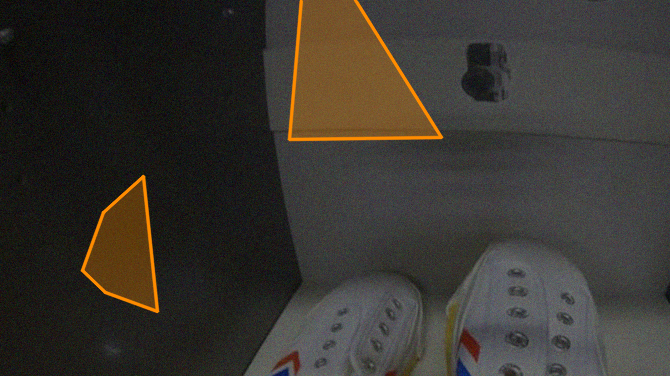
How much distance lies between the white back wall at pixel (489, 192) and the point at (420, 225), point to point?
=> Around 6.2 centimetres
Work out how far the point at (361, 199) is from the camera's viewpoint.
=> Around 31.8 centimetres
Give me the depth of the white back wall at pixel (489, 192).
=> Around 28.1 centimetres
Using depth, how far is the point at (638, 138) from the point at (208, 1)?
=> Around 30.8 centimetres
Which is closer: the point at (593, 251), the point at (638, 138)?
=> The point at (638, 138)
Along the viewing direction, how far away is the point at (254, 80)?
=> Around 28.9 centimetres
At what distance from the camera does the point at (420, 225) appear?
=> Around 31.1 centimetres
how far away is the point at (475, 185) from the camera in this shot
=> Around 28.2 centimetres
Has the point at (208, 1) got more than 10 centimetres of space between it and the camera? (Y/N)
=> Y
